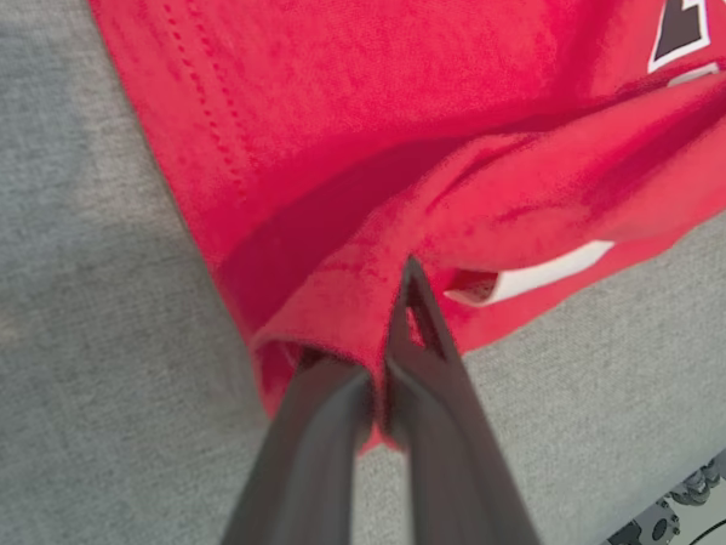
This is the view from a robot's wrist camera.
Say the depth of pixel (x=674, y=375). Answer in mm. 237 mm.
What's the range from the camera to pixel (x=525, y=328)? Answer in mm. 178 mm.
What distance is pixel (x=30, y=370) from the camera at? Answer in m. 0.113 m.
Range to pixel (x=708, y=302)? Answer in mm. 232 mm.
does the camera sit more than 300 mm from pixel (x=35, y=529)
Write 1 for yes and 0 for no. 0
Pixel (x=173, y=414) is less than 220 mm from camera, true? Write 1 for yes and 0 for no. 1
